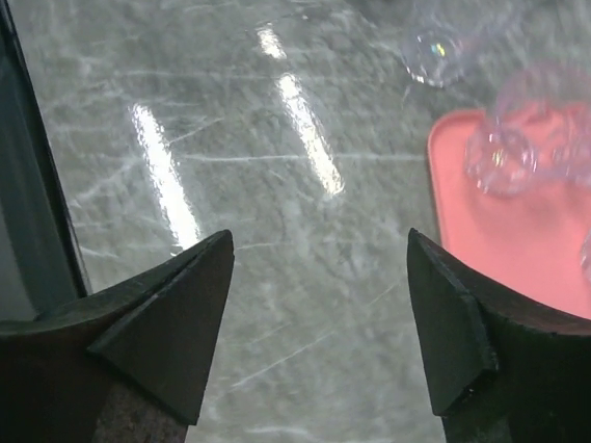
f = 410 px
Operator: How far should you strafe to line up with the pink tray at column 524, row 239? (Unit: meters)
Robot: right by 0.168 m
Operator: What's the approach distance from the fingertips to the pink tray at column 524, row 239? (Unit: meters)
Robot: approx. 0.110 m
